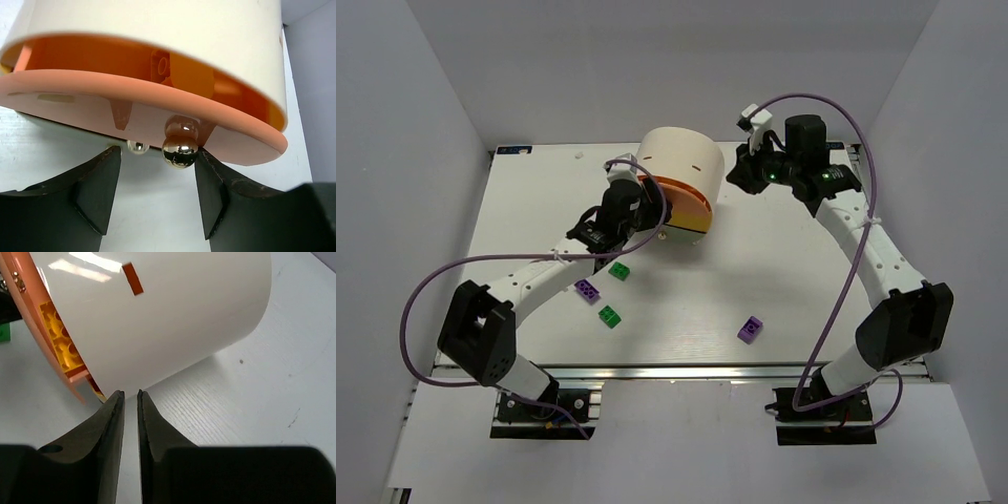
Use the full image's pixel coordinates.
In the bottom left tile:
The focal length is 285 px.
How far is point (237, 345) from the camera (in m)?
0.430
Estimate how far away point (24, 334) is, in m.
0.445
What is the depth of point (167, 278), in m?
0.203
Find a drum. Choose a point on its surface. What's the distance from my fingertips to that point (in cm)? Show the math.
Where the fingertips would meet: pixel (130, 397), depth ≈ 14.9 cm
Drum: pixel (150, 282), depth ≈ 20.0 cm
Ahead = object depth - fingertip depth = 20.0 - 14.9 = 5.1 cm
Right of the fingertips ≈ 1.2 cm
Down from the fingertips ≈ -7.6 cm
Distance = sqrt(ahead^2 + right^2 + down^2) = sqrt(5.1^2 + 1.2^2 + (-7.6)^2) = 9.2 cm
